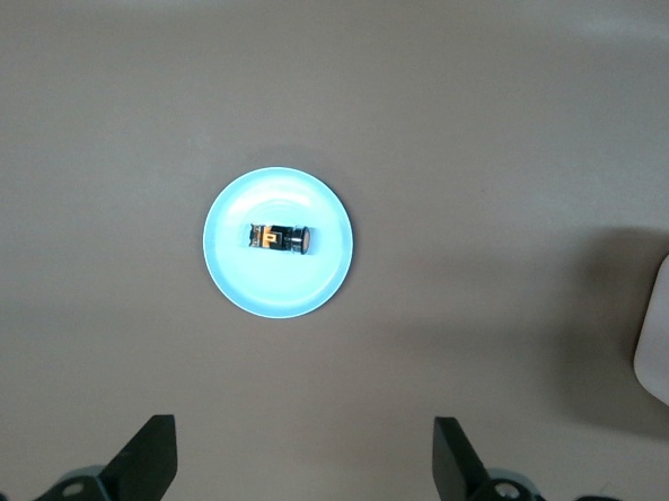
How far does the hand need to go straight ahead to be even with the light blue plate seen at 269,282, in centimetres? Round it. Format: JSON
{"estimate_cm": 40}
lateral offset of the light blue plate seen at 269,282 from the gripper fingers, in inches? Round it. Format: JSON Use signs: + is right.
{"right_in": -3}
